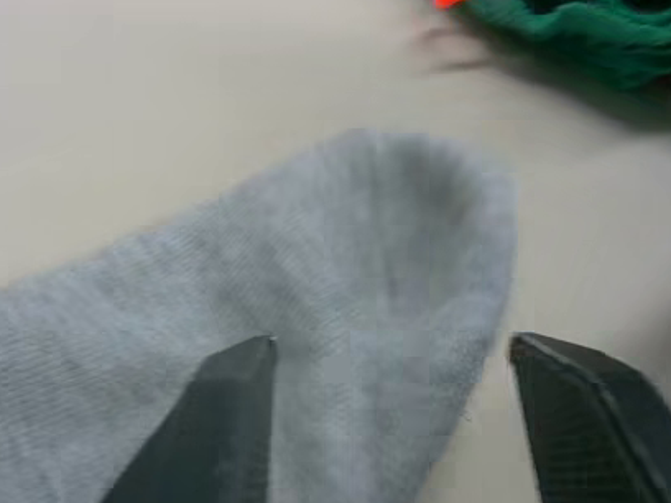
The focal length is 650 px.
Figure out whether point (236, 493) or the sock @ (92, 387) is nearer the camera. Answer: point (236, 493)
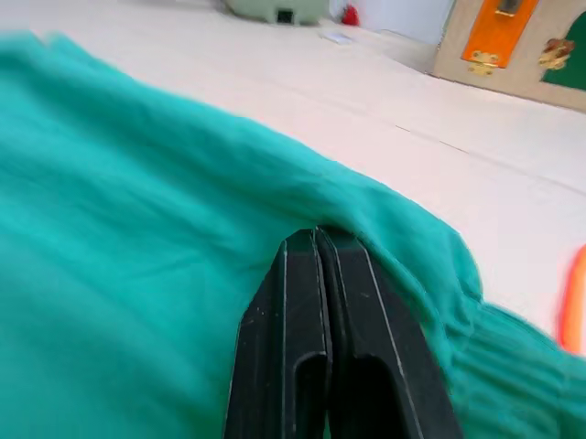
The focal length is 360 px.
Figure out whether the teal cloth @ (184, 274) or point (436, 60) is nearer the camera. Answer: the teal cloth @ (184, 274)
